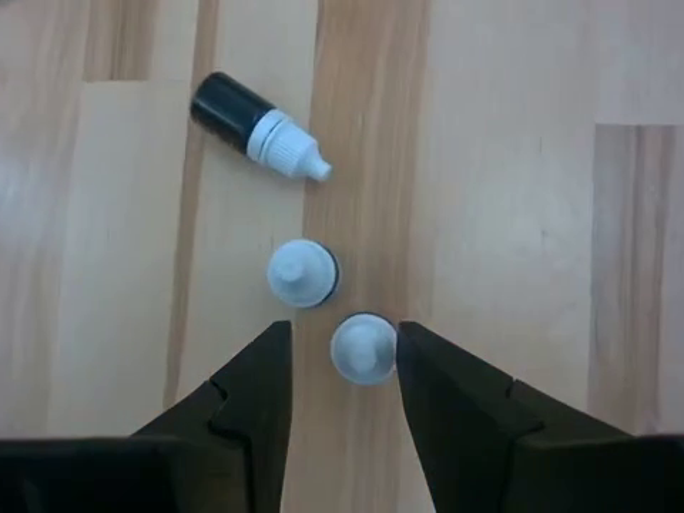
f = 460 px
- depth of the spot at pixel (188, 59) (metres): 0.16
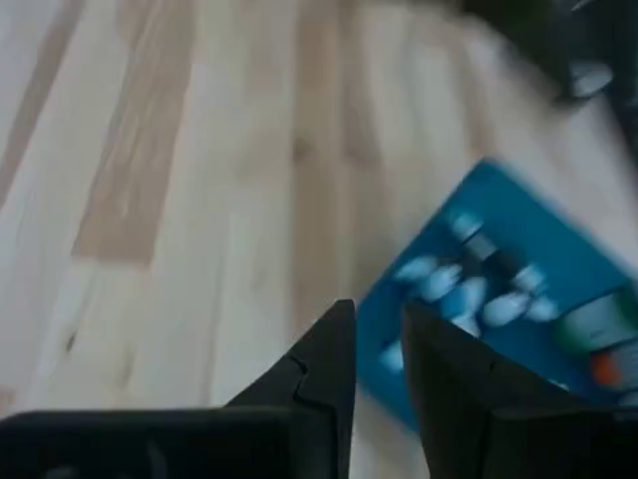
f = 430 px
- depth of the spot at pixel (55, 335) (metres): 0.24
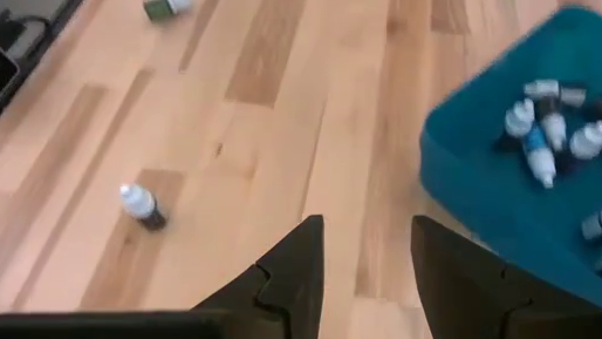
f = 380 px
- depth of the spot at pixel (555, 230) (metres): 0.26
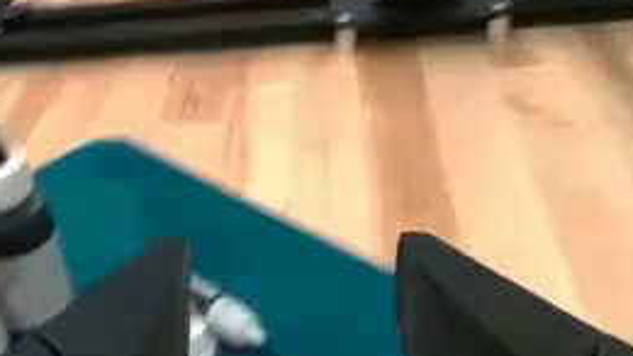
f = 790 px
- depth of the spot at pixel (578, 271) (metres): 0.37
